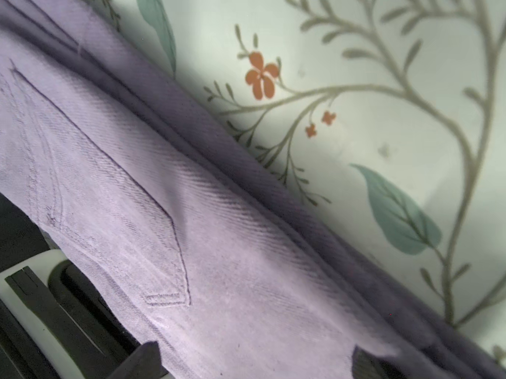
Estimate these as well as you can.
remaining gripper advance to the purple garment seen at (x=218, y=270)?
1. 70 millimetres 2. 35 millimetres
2
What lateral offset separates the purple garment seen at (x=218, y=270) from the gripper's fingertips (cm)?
1.8 centimetres to the left
